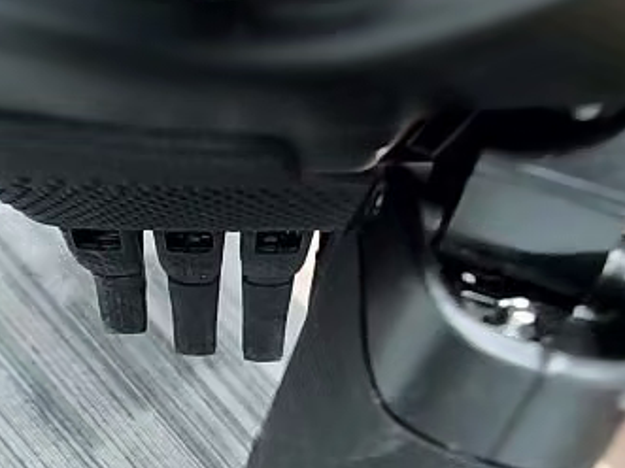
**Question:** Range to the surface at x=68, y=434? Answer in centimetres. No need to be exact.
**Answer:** 50 centimetres.

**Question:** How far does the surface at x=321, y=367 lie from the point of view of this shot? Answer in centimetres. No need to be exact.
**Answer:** 6 centimetres.

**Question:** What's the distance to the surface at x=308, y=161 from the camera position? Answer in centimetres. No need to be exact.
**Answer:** 6 centimetres.

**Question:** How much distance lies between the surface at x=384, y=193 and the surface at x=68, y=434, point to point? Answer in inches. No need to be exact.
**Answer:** 21 inches.

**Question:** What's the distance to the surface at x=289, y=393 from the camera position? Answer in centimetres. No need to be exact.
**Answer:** 7 centimetres.

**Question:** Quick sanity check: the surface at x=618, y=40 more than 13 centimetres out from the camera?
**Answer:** No.

